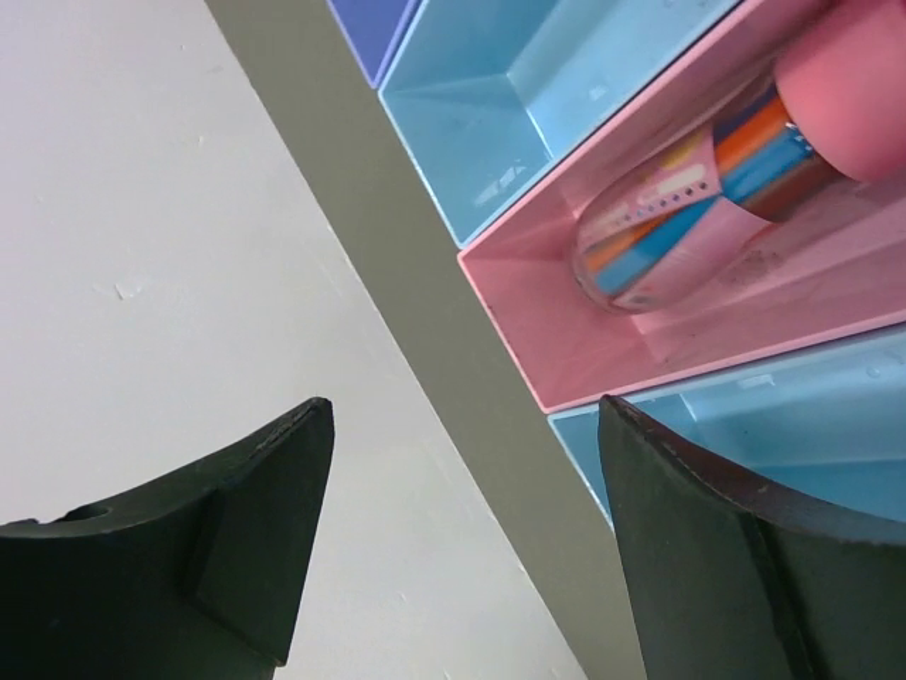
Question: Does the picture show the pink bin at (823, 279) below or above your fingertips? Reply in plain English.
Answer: In the picture, the pink bin at (823, 279) is above the fingertips.

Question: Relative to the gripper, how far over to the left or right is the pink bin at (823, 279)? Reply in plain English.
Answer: Compared with the fingertips, the pink bin sits off to the side by 0.118 metres to the right.

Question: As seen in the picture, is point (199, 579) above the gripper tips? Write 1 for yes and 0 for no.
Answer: 0.

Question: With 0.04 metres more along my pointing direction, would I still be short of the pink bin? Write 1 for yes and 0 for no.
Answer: 1

